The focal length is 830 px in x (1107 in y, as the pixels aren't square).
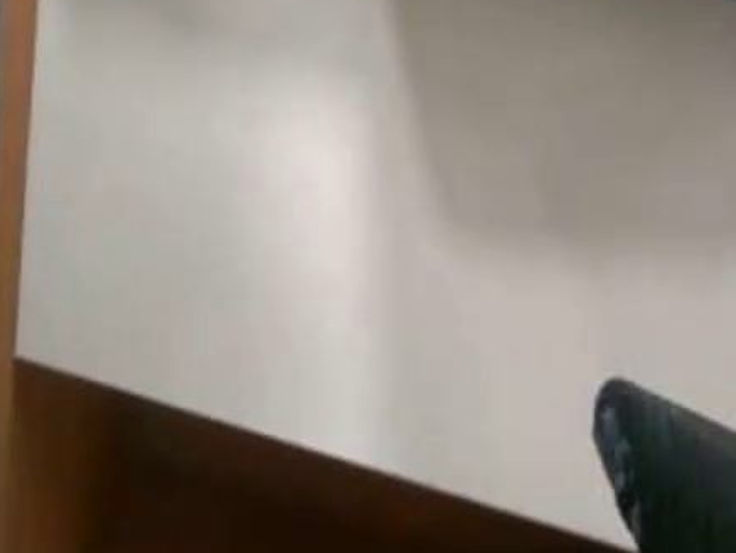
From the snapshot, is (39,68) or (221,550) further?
(221,550)

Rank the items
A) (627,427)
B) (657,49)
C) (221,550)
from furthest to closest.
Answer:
(221,550)
(657,49)
(627,427)

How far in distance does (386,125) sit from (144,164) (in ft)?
0.26

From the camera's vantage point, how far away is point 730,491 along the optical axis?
0.341 feet

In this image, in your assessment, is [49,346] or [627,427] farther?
[49,346]

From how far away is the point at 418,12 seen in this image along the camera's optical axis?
255mm

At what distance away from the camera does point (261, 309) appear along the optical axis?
0.913 ft

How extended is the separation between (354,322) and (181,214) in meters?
0.06

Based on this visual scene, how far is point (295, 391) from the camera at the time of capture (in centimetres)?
28.5

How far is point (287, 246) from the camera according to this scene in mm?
273

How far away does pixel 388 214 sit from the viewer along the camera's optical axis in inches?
10.61

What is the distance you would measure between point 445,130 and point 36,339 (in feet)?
0.50

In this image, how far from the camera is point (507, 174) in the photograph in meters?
0.27

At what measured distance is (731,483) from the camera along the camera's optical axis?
0.341 feet

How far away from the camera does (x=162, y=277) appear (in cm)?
27.7

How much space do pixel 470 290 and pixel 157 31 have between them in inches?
4.61

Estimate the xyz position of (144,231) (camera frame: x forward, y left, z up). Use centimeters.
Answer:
(27.3, 7.6, 1.2)

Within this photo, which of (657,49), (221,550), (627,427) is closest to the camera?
(627,427)

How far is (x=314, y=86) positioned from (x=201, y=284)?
6.2cm

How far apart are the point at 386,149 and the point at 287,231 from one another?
3.7 centimetres

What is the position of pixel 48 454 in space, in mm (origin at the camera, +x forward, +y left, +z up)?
(381, 157, -65)

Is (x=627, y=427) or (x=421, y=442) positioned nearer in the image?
(x=627, y=427)

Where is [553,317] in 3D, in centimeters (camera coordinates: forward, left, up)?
(27.7, -5.7, -1.1)
